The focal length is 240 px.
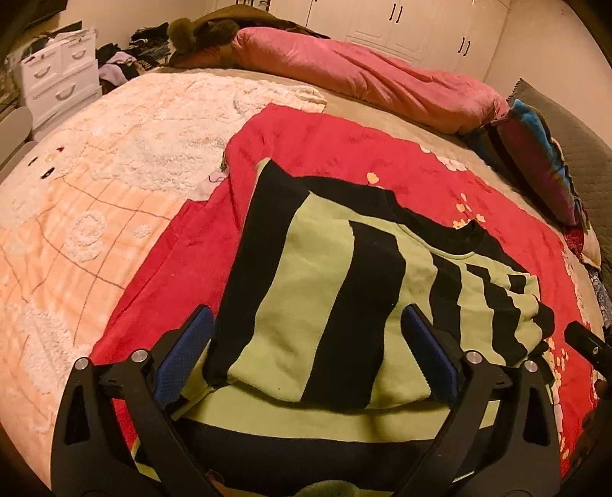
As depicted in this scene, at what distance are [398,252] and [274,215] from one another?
0.312ft

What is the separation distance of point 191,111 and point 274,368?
431 mm

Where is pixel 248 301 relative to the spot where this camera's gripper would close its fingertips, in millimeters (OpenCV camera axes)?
(-36, 1, 11)

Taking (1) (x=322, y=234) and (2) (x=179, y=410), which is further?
(1) (x=322, y=234)

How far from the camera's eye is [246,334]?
5.23 inches

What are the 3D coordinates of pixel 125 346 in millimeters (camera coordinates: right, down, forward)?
(-116, 67, 108)

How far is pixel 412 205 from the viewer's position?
27.2 centimetres

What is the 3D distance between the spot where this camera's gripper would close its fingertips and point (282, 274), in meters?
0.023

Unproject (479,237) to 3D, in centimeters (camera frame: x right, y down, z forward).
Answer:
(22.9, -0.8, 25.0)

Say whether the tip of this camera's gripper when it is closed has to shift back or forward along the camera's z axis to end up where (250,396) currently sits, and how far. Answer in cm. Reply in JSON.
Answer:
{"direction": "back", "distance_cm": 2.0}

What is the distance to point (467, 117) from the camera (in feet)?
1.718

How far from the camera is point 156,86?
43.4 cm

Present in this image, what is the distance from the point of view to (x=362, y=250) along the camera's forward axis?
0.478 feet

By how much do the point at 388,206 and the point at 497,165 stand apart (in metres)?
0.658

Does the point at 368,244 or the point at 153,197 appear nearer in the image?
the point at 368,244

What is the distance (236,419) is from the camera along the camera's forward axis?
9.7 cm

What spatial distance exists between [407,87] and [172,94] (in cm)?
62.0

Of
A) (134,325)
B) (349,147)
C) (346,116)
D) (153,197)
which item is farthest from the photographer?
(346,116)

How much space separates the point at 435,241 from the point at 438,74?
68.1cm

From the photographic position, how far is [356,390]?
11.6 centimetres

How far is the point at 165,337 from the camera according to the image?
0.254ft

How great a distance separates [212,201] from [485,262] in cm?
32.2

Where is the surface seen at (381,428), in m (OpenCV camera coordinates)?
(0.049, 0.119, 0.112)

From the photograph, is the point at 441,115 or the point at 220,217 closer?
the point at 220,217

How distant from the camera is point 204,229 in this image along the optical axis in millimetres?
185

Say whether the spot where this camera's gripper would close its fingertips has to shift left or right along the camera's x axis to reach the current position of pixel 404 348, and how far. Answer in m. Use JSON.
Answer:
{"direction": "right", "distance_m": 0.065}

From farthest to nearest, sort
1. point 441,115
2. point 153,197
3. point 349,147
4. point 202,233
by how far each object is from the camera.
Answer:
point 441,115 → point 349,147 → point 153,197 → point 202,233
